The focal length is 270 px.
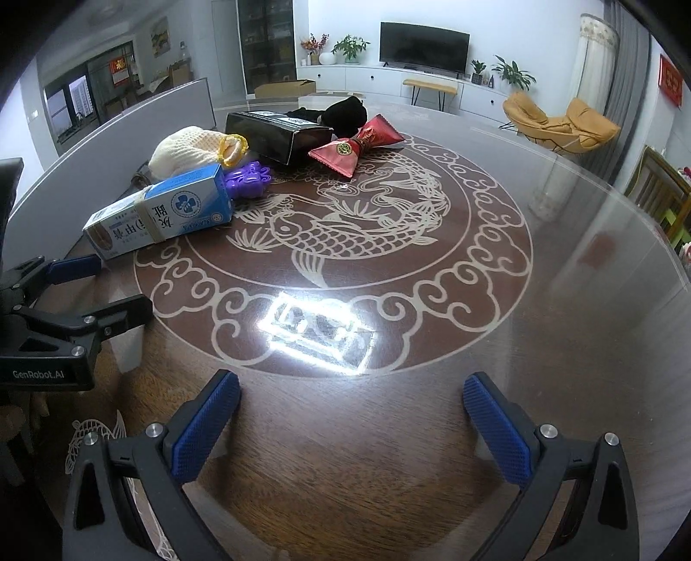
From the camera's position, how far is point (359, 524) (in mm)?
83

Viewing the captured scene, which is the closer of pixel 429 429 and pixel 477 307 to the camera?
pixel 429 429

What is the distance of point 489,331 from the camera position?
0.454 ft

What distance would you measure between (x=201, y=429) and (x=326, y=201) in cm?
18.5

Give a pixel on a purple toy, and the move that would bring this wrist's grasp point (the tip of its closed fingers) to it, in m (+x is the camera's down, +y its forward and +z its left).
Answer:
(248, 181), offset (-0.129, 0.062, 0.082)

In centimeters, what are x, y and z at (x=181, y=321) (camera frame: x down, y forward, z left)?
(1.5, 14.1, 10.4)

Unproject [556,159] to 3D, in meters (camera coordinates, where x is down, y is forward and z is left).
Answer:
(-0.251, 0.331, -0.378)

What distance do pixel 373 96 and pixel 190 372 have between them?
2922 millimetres

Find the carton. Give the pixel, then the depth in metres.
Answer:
[164,216], 0.163 metres

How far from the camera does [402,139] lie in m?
0.276

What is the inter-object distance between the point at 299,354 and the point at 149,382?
0.306 ft

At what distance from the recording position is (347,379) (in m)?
0.124

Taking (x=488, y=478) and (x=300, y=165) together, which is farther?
(x=300, y=165)

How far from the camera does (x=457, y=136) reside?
32.5 cm

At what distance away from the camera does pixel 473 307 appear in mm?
148

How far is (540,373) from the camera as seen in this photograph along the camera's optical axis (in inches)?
4.77

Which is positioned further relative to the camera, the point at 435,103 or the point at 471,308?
the point at 435,103

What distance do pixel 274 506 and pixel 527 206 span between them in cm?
31.4

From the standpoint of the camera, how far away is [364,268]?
164 mm
